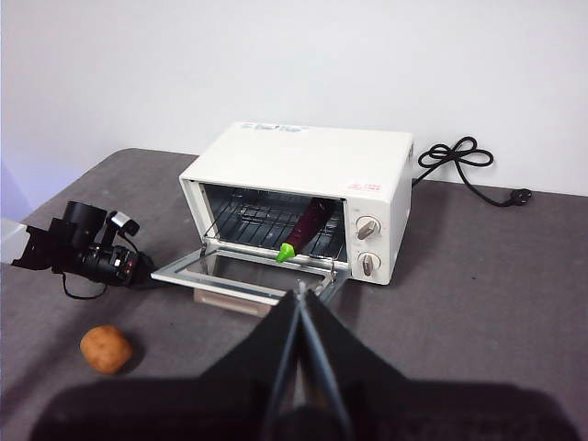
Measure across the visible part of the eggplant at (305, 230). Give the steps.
True span ≈ 3.7 cm
Endpoints: (296, 224), (314, 236)
Span in pixels = √((314 − 296)² + (236 − 224)²) = 22 px
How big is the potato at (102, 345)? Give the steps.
True span ≈ 7.7 cm
Endpoints: (88, 331), (122, 365)
Span in pixels = √((122 − 88)² + (365 − 331)²) = 48 px
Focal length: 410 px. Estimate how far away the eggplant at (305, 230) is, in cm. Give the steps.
Distance from the camera = focal length × true span / span in pixels = 410 × 3.7 / 22 = 69.0 cm
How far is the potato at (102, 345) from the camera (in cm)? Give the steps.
Distance from the camera = focal length × true span / span in pixels = 410 × 7.7 / 48 = 65.8 cm
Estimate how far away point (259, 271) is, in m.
0.780
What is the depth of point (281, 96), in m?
0.977
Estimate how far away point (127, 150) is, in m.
1.241
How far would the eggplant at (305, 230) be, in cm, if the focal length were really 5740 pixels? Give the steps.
Distance from the camera = focal length × true span / span in pixels = 5740 × 3.7 / 22 = 965.4 cm
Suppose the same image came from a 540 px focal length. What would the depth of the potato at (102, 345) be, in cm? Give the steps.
Distance from the camera = focal length × true span / span in pixels = 540 × 7.7 / 48 = 86.6 cm
